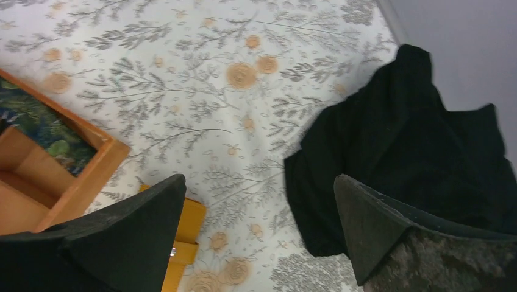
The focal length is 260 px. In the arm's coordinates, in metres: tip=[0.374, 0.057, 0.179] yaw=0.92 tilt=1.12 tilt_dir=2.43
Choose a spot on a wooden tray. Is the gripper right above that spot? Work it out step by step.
Wooden tray: at (47, 197)
Going straight down, the gripper lands at: (242, 198)
Gap right in the picture ≈ -0.204 m
Gap up in the picture ≈ -0.001 m
Picture right, in the arm's axes = (cos(yaw), sin(yaw)) = (cos(0.92), sin(0.92)) = (0.606, 0.796)
Picture up, in the arm's axes = (-sin(yaw), cos(yaw)) = (-0.796, 0.606)
Move = gap right × picture right + gap up × picture up = -0.204 × (0.606, 0.796) + (-0.001) × (-0.796, 0.606) = (-0.123, -0.163) m
Goal = tip + move = (0.374, 0.057) + (-0.123, -0.163) = (0.251, -0.106) m
Length of the move = √((-0.123)² + (-0.163)²) = 0.204 m
Lined up (within 0.02 m)? 0.204 ≥ 0.02, so no
